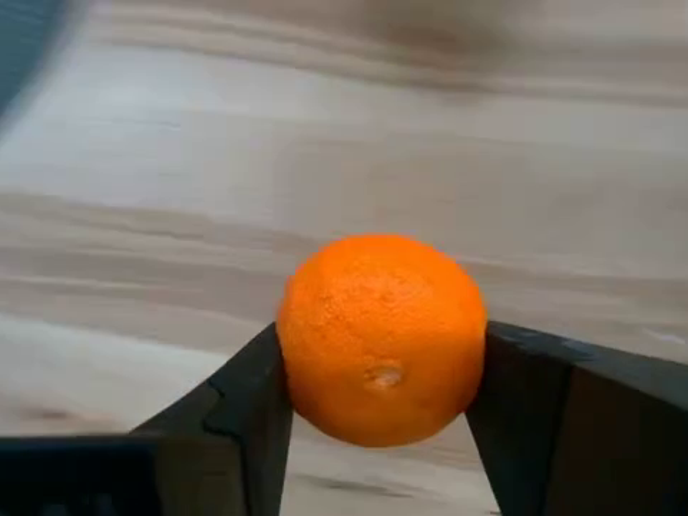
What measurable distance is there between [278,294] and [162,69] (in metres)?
0.083

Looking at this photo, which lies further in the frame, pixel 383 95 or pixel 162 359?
pixel 162 359

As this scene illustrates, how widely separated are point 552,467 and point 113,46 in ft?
0.529

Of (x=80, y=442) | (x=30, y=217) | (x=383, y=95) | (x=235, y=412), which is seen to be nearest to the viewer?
(x=80, y=442)

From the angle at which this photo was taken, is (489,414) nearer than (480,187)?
Yes

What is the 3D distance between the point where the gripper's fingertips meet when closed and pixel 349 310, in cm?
2.8

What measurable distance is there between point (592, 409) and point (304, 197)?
11.0 cm

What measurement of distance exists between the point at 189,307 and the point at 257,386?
111 mm

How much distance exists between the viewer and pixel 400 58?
134 millimetres

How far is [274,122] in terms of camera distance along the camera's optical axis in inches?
5.72

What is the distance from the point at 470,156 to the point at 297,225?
2.31 inches

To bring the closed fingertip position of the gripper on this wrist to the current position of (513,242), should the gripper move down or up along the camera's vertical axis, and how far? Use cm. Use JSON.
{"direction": "up", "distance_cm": 2.3}

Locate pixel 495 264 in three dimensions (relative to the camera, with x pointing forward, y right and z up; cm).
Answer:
(15.0, 4.8, -0.2)

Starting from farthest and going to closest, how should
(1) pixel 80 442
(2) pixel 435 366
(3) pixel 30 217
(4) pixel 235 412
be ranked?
1. (3) pixel 30 217
2. (2) pixel 435 366
3. (4) pixel 235 412
4. (1) pixel 80 442

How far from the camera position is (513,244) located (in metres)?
0.147

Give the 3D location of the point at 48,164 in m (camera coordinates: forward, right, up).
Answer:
(0.162, -0.106, 0.034)

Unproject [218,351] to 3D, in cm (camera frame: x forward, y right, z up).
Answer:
(17.7, -4.8, -3.6)

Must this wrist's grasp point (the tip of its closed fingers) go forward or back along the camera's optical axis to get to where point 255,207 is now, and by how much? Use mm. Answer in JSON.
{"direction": "forward", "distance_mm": 46}

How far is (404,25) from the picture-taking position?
0.131m

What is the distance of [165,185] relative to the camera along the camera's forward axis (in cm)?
15.8

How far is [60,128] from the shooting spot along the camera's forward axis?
0.513 feet

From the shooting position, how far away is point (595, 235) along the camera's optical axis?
0.468 feet

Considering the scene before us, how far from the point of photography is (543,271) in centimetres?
14.9

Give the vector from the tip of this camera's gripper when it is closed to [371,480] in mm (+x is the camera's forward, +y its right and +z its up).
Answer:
(76, 4, -70)

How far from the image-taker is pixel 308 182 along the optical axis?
150 mm

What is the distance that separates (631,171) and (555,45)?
1.65 inches

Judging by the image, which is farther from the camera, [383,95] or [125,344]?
[125,344]
